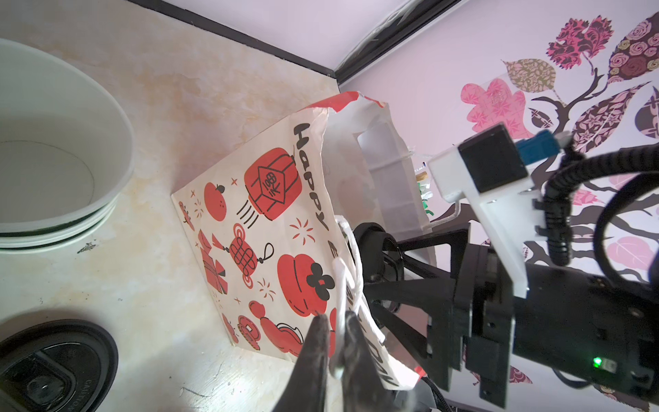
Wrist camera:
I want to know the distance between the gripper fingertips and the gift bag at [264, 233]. 12.7 centimeters
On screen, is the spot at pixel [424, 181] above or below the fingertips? above
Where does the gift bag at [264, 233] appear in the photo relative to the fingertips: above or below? above
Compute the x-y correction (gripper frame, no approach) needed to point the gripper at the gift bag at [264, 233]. 5.9 centimeters to the left; 3.2 centimeters down
